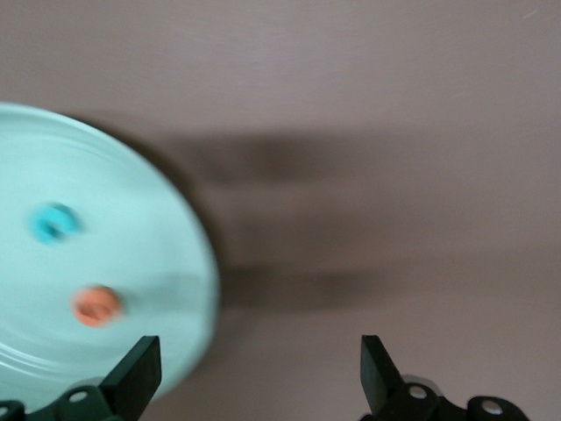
> What distance separates the green plate seen at (132, 254) from the camera?
(A) 369mm (B) 1191mm (C) 205mm (D) 663mm
C
> What's the depth to the surface at (440, 69)?
(A) 189mm (B) 127mm (C) 85mm (D) 57mm
A
> How far is the surface at (346, 136) from where the picture was taken?
(A) 198mm (B) 105mm
A
> What's the distance to the surface at (520, 35) from the camera position?
(A) 185mm (B) 391mm
A
> How far off is the surface at (120, 242) from the green plate seen at (132, 254) in millimetres?
10mm.
